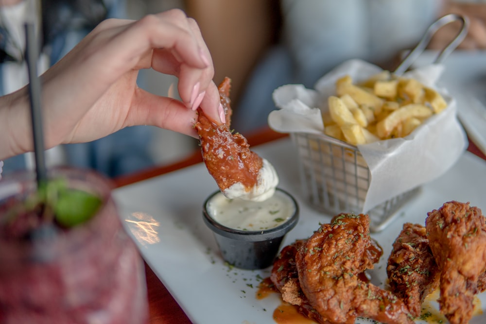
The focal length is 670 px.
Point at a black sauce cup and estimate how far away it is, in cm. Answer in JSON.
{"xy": [249, 240], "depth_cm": 46.4}
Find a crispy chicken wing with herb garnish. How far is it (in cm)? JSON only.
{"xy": [233, 156], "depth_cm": 46.0}
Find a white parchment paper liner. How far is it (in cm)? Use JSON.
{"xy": [382, 154], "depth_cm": 48.4}
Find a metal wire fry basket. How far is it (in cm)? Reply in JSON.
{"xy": [346, 162], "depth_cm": 51.8}
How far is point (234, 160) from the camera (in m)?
0.458
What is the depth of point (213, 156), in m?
0.456
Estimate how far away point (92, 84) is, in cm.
37.5
